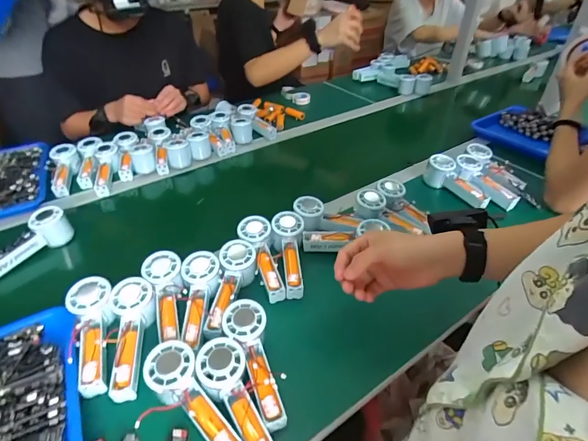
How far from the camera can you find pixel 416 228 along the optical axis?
651 mm

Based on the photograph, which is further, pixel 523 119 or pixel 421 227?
pixel 523 119

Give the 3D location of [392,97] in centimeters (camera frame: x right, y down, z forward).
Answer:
(36.4, -45.8, 126.1)

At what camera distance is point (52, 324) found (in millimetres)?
500

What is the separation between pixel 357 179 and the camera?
163.8cm

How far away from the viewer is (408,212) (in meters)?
0.665

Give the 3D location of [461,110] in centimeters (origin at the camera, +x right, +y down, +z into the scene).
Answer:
(80.0, -52.9, 163.8)

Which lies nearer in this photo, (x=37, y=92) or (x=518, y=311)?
(x=518, y=311)

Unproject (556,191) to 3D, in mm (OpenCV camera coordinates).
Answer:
(543, -62, 724)

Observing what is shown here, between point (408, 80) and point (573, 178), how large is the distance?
72.3 cm

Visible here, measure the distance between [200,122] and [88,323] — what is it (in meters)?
0.598

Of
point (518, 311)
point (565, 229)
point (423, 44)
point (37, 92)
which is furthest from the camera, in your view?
point (423, 44)

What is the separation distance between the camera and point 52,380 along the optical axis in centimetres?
43.6

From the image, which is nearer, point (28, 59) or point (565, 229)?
point (565, 229)

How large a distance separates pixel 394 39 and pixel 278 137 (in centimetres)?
115.6

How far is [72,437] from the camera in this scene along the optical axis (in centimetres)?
39.7

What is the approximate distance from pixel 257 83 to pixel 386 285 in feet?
2.909

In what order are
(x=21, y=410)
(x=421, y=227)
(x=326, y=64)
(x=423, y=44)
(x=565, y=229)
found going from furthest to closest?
(x=326, y=64), (x=423, y=44), (x=421, y=227), (x=21, y=410), (x=565, y=229)

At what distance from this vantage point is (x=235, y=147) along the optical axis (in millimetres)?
911

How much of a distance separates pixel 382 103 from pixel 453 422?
1.045 metres

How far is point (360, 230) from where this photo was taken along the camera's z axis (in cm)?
61.5

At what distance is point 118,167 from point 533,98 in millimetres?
1875

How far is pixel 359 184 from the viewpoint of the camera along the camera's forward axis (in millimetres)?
1668
